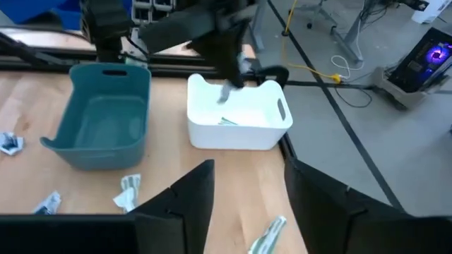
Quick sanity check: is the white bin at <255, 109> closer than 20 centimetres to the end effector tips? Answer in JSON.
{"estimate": false}

